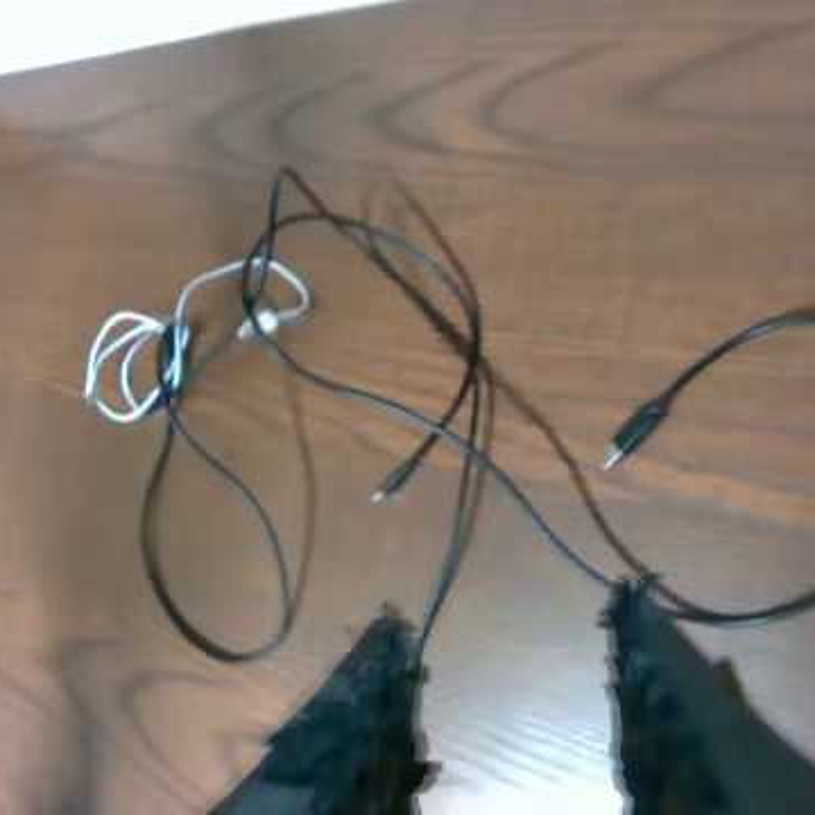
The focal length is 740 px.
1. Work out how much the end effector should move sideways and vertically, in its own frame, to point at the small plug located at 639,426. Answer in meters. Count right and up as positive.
+0.083, -0.113
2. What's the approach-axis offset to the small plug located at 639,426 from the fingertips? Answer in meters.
0.301
